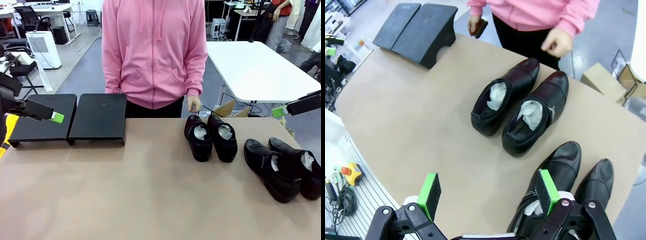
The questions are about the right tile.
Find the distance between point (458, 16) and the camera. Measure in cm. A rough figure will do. The depth is 217cm.
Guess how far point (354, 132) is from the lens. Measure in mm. Roughly 594mm from the viewpoint.
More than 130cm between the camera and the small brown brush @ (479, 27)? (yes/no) no
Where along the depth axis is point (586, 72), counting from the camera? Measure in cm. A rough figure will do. About 120cm.
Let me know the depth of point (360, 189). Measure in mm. Its depth is about 643mm.
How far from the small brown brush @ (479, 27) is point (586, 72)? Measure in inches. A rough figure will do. Approximately 38in.
